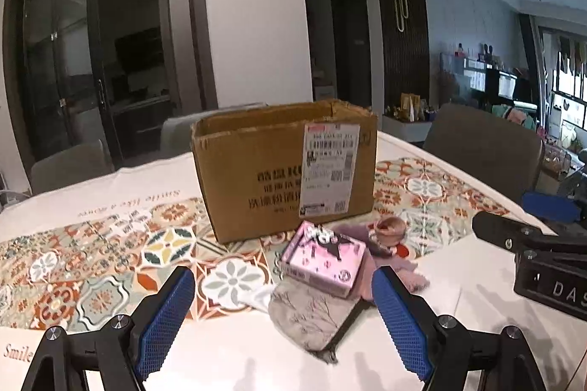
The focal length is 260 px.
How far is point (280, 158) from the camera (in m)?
0.298
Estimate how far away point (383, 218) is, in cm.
32.9
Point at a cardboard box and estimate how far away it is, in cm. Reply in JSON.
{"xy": [249, 155], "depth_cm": 28.8}
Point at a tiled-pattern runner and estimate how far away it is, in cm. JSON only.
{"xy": [78, 275], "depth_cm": 29.0}
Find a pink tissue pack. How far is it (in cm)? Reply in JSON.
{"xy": [322, 258], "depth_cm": 22.8}
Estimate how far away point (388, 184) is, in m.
0.452
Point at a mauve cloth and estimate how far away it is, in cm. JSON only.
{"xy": [413, 279], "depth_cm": 23.7}
